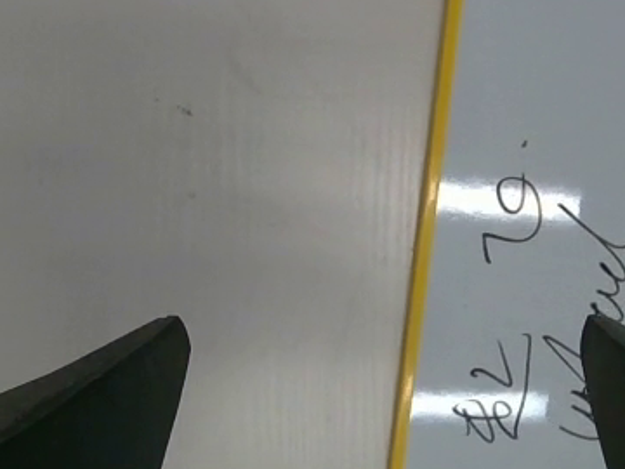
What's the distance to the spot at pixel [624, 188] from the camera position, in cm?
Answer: 29.9 cm.
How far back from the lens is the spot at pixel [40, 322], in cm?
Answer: 28.9 cm.
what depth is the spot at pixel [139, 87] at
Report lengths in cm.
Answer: 28.1 cm.
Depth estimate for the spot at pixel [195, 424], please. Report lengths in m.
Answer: 0.299 m.
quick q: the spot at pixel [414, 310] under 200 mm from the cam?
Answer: No.
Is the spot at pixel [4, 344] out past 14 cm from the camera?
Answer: Yes.
